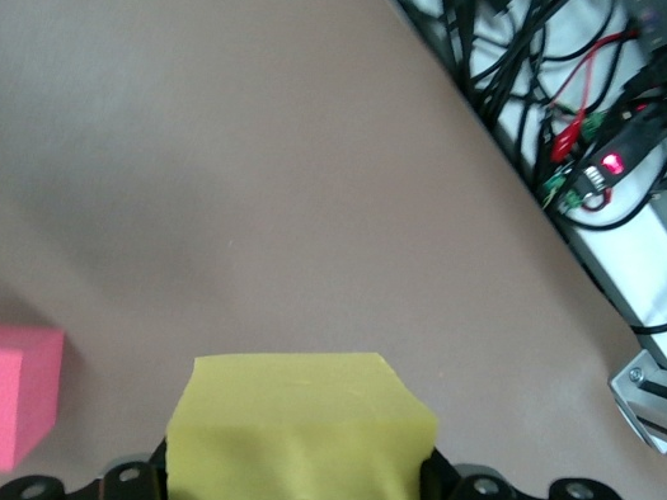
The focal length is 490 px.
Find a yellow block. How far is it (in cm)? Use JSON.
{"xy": [296, 451], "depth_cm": 11.2}
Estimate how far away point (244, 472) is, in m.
0.111
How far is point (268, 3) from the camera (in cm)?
32.0
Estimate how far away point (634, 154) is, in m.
0.358
